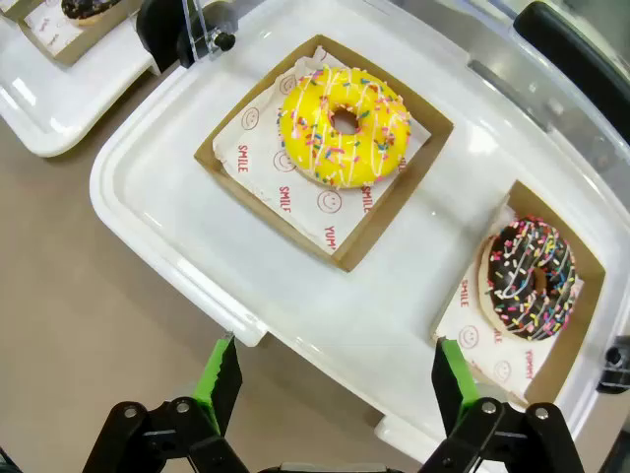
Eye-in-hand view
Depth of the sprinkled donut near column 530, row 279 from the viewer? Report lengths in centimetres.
The depth is 22.4 centimetres.
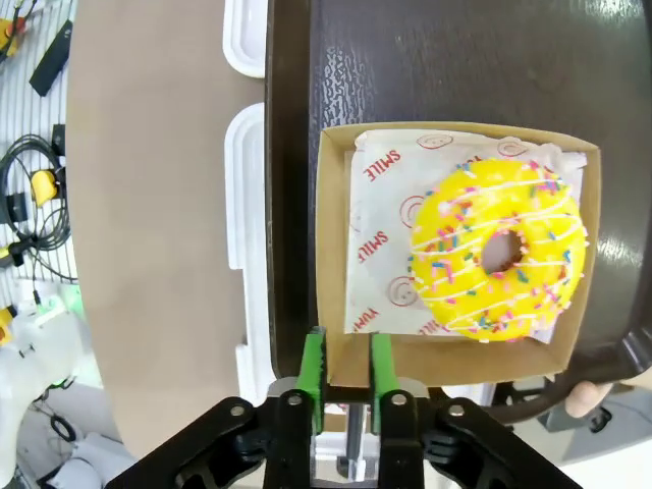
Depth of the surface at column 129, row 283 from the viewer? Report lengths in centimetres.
The depth is 44.6 centimetres.
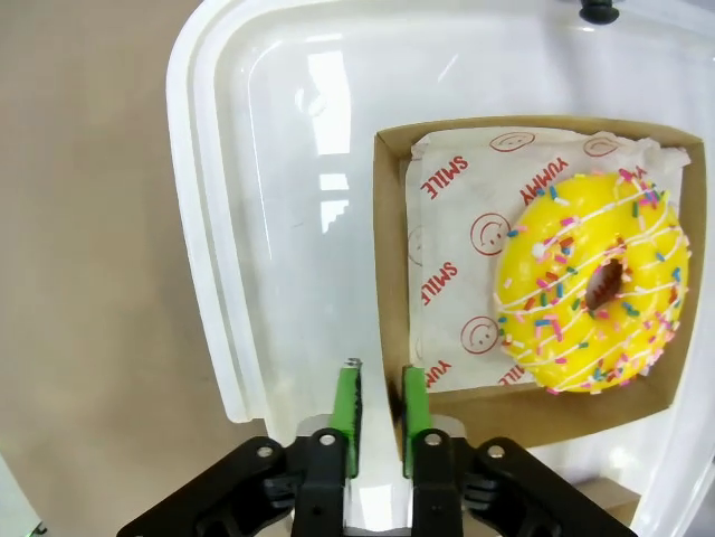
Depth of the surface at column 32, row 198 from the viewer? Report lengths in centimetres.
The depth is 16.4 centimetres.
